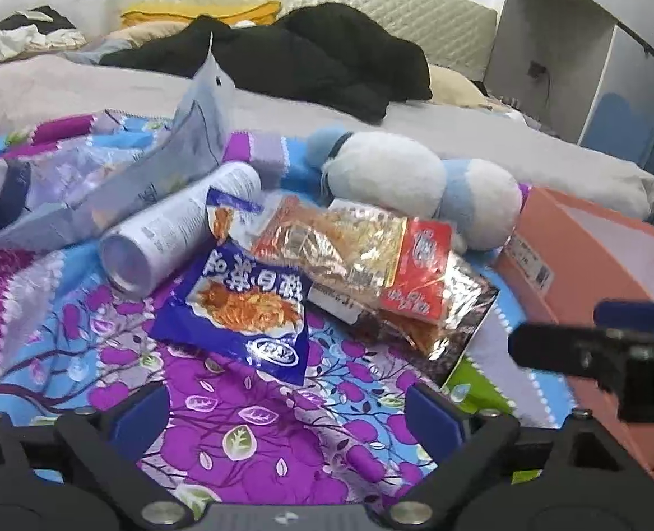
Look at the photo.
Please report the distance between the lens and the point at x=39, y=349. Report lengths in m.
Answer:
approx. 0.20 m
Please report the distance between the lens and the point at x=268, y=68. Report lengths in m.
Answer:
approx. 0.68 m
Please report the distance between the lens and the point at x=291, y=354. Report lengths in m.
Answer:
approx. 0.29 m
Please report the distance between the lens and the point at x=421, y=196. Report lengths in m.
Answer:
approx. 0.44 m
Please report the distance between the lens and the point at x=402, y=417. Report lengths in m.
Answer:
approx. 0.27 m
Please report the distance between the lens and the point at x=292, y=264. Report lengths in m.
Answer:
approx. 0.33 m
